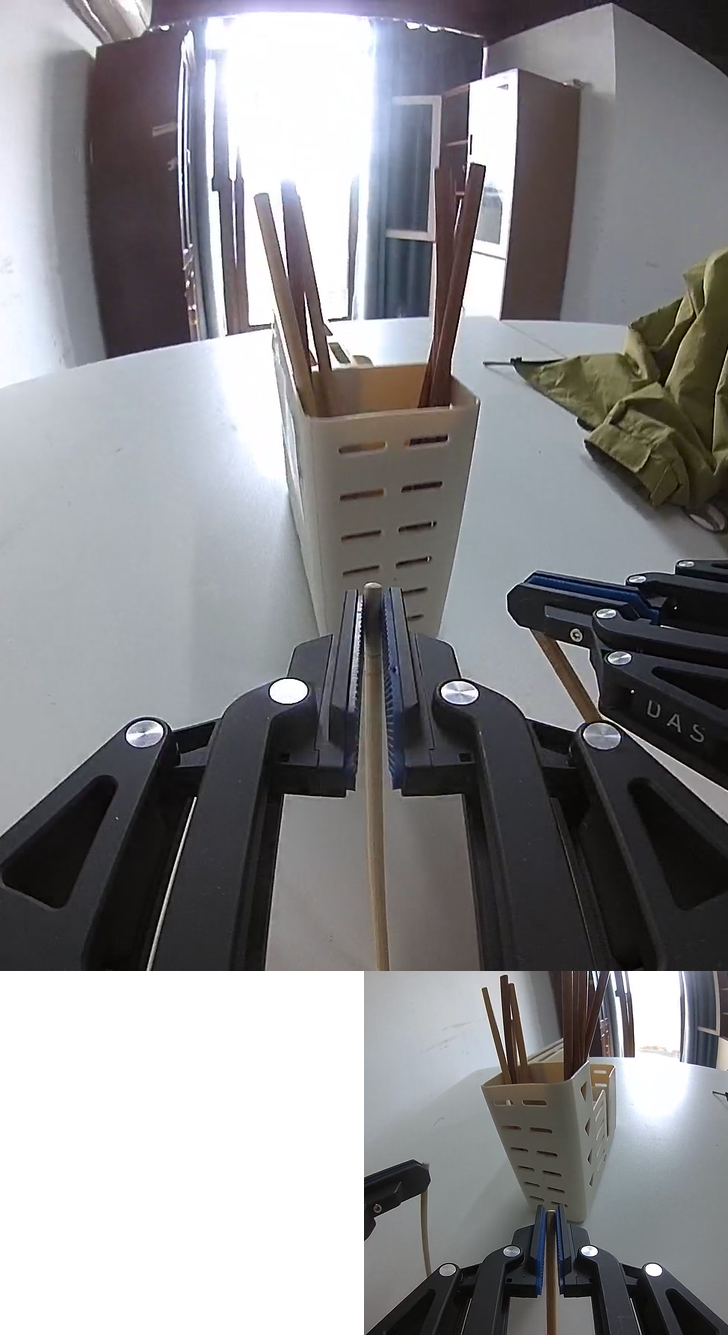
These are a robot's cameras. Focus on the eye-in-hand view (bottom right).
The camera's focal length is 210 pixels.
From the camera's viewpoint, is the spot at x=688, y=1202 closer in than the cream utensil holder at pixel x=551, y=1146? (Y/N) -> N.
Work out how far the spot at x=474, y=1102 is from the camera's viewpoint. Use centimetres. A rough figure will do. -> 59 centimetres.
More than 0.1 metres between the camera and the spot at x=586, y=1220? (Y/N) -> Y.
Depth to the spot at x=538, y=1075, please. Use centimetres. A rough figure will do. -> 18 centimetres.
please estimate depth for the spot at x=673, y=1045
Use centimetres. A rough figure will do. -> 235 centimetres.
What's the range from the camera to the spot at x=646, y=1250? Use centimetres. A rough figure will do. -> 18 centimetres.
